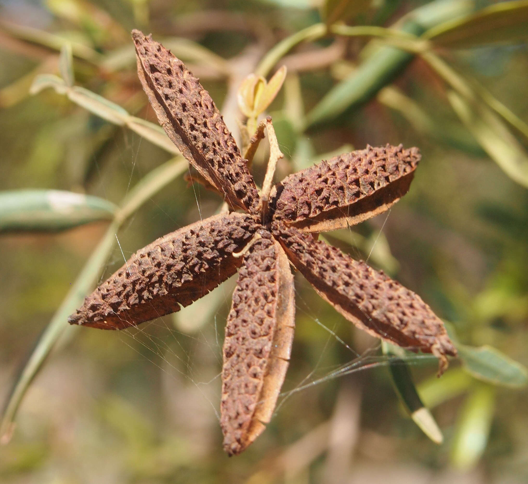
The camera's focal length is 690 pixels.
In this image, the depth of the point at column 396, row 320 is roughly 0.09 meters.
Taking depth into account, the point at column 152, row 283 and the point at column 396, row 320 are 0.03 meters apart.
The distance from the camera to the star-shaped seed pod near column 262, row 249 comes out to 0.09 meters.
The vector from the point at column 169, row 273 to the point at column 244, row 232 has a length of 0.01 meters.
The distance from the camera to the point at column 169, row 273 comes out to 0.09 meters.
